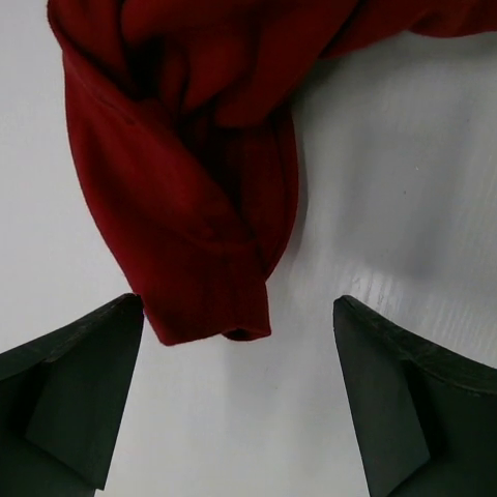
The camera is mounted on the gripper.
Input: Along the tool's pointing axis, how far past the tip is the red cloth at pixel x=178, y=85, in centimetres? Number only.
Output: 4.8
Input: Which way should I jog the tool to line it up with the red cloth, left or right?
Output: left
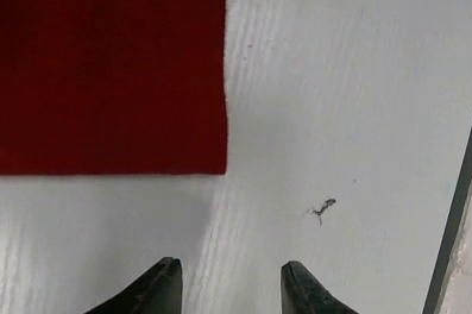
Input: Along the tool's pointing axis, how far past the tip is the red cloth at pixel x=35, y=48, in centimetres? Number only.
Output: 6.2
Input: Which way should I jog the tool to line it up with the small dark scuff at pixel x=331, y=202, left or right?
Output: right
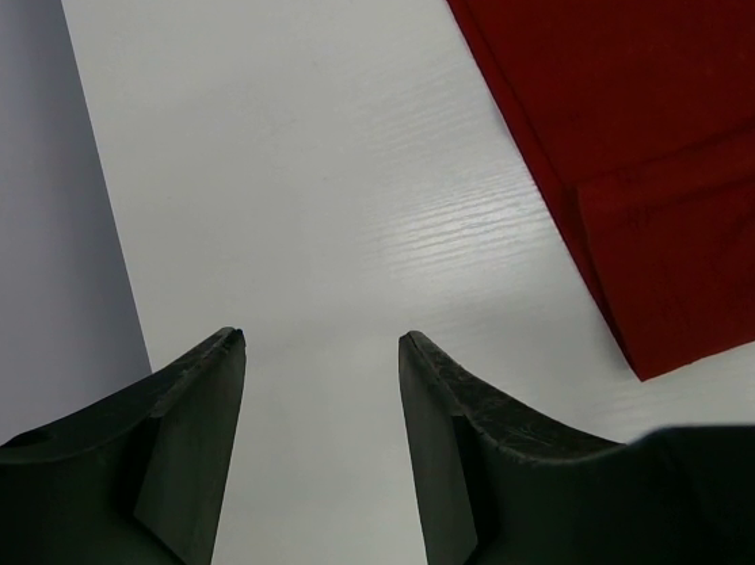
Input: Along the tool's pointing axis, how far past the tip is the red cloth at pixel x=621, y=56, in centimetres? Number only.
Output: 14.1
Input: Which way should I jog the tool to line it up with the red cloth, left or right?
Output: right
